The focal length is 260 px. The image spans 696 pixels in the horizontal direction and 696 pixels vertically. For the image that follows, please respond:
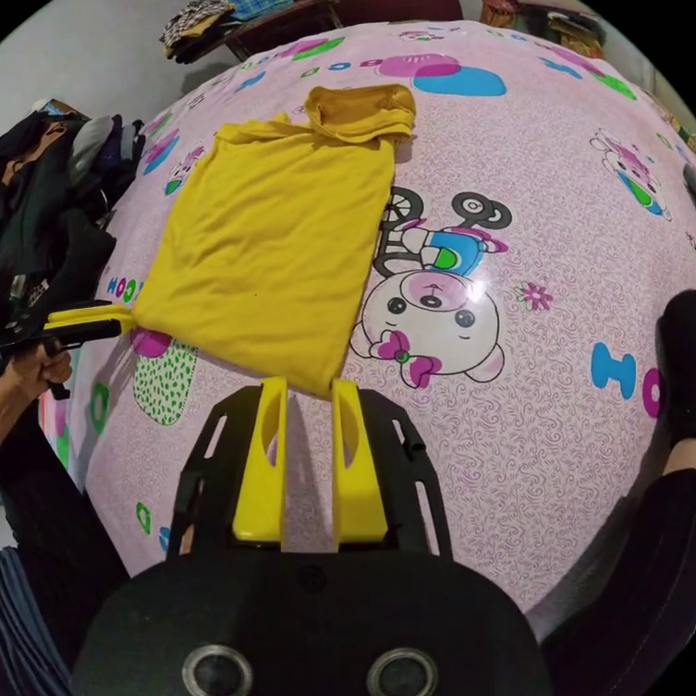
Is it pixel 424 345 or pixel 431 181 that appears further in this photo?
pixel 431 181

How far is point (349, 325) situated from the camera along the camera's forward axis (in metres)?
0.175

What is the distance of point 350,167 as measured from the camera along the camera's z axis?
0.206 metres

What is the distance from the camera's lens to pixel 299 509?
0.160m

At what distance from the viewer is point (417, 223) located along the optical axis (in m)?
0.184

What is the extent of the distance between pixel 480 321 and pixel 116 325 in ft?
1.037

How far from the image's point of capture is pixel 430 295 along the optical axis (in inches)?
6.63

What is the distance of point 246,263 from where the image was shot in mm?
207

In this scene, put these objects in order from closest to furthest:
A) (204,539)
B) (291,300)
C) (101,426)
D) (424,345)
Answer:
(204,539) < (424,345) < (291,300) < (101,426)

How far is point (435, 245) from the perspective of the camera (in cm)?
17.5

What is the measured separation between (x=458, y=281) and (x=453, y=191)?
82 mm

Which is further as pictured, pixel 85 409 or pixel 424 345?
pixel 85 409

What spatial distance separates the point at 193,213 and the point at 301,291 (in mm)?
187

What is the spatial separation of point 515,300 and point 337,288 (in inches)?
4.72

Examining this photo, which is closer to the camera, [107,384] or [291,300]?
[291,300]

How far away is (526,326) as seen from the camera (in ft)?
0.480

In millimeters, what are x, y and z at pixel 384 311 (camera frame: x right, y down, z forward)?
(25, -24, 175)

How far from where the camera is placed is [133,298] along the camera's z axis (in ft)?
0.936

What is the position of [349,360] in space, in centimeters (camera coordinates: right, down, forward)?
(0.1, 0.9, 17.4)

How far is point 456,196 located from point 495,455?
185 mm

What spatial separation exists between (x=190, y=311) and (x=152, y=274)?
0.384ft

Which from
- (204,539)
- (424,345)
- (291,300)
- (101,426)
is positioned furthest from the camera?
(101,426)

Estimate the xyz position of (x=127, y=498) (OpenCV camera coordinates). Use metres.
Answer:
(-0.277, 0.188, 0.212)
